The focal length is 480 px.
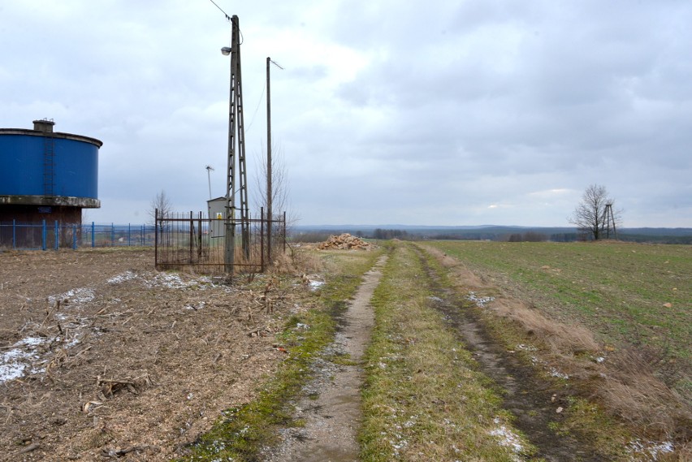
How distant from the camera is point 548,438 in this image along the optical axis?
4906mm

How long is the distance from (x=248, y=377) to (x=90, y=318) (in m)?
3.94

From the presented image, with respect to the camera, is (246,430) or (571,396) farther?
(571,396)

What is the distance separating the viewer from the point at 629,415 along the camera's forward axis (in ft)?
16.6

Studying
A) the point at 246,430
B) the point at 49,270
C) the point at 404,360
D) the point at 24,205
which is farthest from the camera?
the point at 24,205

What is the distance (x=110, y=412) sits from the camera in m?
4.83

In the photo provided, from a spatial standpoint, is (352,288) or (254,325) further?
(352,288)

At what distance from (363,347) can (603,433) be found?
418 cm

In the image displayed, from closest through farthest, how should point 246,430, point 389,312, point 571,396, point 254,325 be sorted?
point 246,430
point 571,396
point 254,325
point 389,312

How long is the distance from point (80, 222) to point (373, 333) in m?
27.7

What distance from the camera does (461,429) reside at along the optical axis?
193 inches

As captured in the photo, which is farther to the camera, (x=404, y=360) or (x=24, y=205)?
(x=24, y=205)

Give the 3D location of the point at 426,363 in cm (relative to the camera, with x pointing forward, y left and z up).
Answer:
(715, -121, -198)

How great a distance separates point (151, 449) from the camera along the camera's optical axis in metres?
4.14

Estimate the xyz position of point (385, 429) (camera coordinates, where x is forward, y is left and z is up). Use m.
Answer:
(4.83, -0.40, -2.00)

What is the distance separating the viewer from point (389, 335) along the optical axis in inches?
352

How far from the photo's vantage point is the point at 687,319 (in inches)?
432

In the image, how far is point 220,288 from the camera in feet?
43.6

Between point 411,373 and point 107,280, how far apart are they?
9.10 m

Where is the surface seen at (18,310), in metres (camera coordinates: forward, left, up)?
(8.44, 5.79, -1.41)

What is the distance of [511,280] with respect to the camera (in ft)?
61.2

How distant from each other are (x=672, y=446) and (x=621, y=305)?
9.24 m

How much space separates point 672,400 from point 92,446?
19.3 feet
